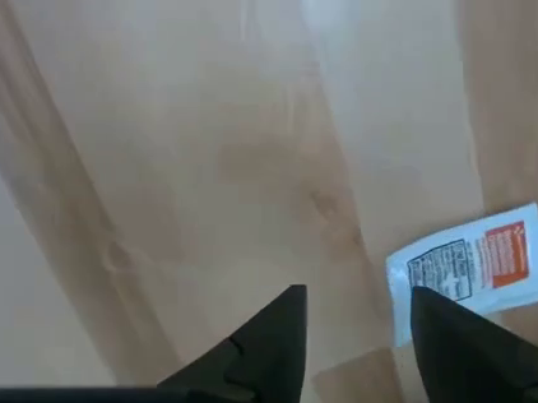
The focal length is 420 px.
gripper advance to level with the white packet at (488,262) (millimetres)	41
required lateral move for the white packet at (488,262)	right
